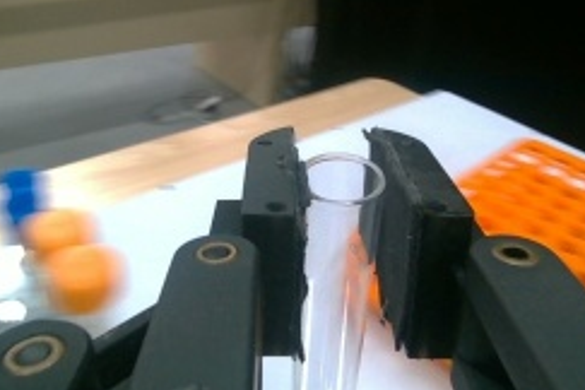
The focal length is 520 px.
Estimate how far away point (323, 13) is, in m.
1.518
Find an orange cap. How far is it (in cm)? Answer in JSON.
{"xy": [83, 268], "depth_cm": 16.1}
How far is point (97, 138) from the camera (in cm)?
180.2
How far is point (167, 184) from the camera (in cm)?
46.1
